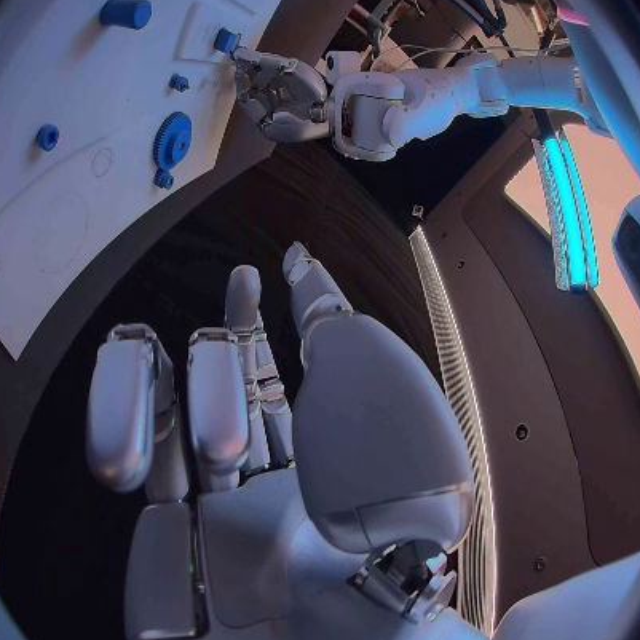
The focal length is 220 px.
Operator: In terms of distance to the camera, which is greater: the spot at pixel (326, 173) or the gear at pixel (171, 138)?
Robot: The spot at pixel (326, 173).
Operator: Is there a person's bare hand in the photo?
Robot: No, the only hands in view are robotic.
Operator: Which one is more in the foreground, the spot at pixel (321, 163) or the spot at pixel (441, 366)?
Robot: The spot at pixel (441, 366).
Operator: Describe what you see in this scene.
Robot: A large silver-grey robot hand fills the lower part of the view, with its palm and fingers pointing up. Above it, another robot hand reaches from the right toward a blue part on a pale board that also holds several other blue parts, including a toothed wheel. The background is mostly dark, with a bright cyan light strip on the right.
